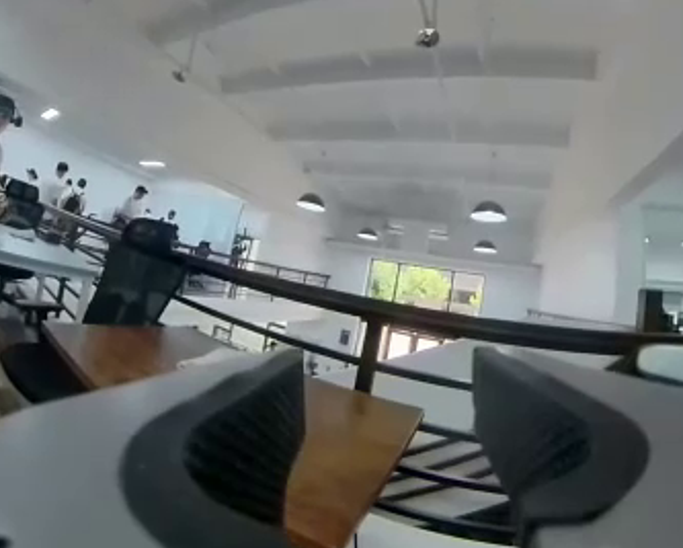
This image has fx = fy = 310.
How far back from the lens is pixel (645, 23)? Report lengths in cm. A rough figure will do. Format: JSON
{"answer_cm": 140}
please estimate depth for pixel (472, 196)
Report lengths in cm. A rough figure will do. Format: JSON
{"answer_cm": 539}
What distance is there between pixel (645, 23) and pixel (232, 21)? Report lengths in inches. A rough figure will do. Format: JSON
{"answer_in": 168}
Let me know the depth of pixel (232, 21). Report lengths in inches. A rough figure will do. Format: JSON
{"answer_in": 103}
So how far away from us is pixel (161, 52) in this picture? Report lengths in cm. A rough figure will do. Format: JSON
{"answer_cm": 333}
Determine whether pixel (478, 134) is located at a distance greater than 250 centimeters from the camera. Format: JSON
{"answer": true}
